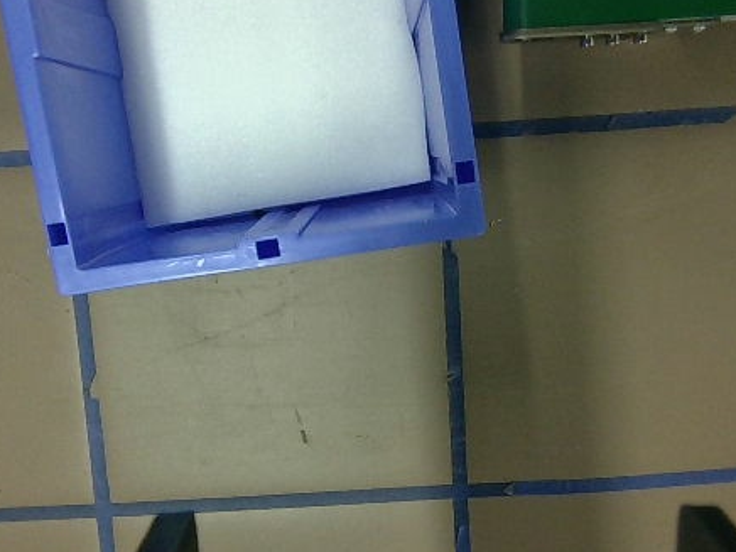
Q: From the camera's point of view, is point [382, 350] or point [184, 71] farther away?
A: point [382, 350]
Q: From the camera's point of view, is point [336, 399] or point [274, 149] farther away?
A: point [336, 399]
Q: Report the depth value at point [672, 44].
A: about 46.8 centimeters
